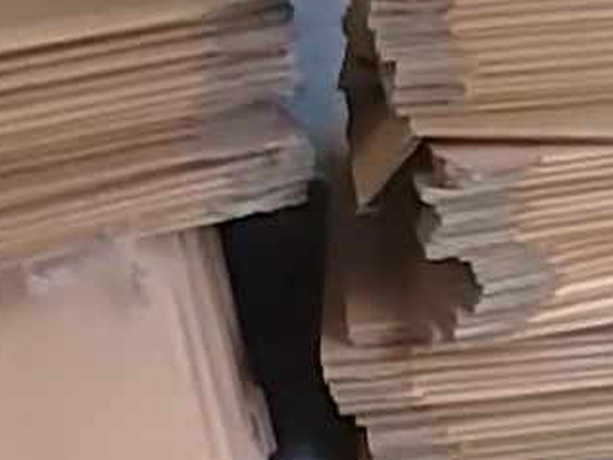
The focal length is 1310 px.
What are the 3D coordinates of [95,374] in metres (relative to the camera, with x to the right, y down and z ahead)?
(-0.153, 0.104, 0.975)

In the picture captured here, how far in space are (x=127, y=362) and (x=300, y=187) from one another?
0.184 m

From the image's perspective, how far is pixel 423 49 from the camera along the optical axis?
90.2cm

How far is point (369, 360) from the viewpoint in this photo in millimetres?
1007

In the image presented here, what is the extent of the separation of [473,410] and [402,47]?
1.014 feet

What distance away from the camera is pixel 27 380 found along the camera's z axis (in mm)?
973

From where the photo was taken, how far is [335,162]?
52.63 inches

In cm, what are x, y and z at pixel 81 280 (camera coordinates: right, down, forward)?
(-16.1, 3.6, 96.5)

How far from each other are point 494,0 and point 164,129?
25.1cm

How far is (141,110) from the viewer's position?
3.051ft

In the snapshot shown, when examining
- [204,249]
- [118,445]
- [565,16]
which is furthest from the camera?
[204,249]

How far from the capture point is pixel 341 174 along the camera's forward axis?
52.32 inches

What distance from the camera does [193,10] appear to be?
919mm

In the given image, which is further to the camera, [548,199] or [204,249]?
[204,249]

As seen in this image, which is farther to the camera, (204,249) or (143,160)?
(204,249)

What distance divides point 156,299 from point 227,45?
0.196 metres

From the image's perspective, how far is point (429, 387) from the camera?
3.341 ft

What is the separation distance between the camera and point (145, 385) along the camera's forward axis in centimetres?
98.5

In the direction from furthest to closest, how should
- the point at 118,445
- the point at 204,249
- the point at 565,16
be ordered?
the point at 204,249 → the point at 118,445 → the point at 565,16

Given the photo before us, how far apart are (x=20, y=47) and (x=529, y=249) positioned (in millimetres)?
375

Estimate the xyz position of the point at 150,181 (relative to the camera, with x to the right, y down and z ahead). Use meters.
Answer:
(-0.111, -0.035, 0.952)

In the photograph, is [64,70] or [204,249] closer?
[64,70]

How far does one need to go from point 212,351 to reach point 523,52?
36.4 cm
